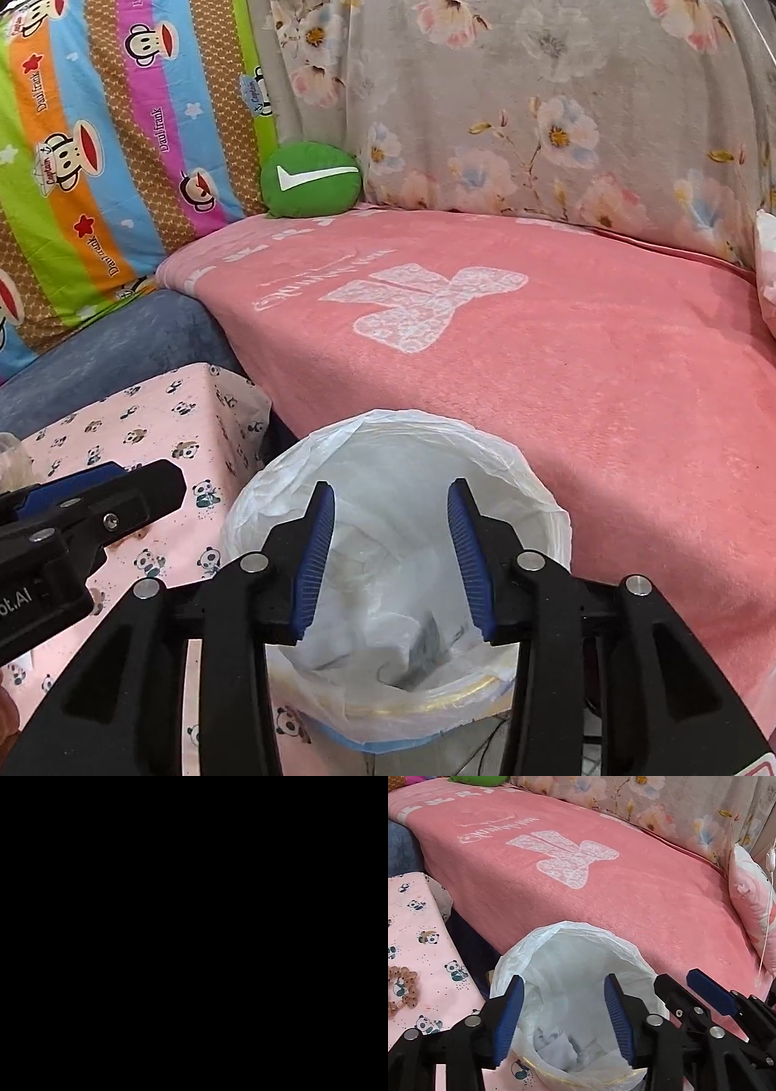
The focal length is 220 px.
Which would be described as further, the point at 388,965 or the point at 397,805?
the point at 397,805

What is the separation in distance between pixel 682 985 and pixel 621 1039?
0.306 metres

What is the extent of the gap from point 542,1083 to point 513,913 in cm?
32.8

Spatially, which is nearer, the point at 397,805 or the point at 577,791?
the point at 397,805

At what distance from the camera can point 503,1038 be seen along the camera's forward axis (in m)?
0.081

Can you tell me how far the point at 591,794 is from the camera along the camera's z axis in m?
0.845

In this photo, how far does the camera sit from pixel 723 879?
746mm

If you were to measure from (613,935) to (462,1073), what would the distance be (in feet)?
1.075

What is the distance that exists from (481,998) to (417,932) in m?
0.155

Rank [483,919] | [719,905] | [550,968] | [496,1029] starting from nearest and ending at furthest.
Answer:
[496,1029] < [550,968] < [483,919] < [719,905]

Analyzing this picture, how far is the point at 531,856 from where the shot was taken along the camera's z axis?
16.66 inches

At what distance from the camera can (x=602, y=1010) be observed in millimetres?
431

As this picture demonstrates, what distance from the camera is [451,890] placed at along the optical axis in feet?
1.669

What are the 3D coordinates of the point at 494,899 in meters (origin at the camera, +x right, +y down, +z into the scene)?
(-0.187, -0.072, 0.437)

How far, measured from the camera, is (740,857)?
596 millimetres

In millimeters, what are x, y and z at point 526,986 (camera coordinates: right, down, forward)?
(-94, 92, 358)

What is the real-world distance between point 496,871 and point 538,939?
192 millimetres

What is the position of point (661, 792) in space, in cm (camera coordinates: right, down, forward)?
(33.6, -56.0, 70.6)

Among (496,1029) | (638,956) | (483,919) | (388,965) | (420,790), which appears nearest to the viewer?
(496,1029)

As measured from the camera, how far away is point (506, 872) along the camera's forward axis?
392mm

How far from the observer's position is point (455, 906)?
1.769 ft

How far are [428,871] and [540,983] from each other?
528 mm

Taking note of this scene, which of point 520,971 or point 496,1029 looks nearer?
point 496,1029
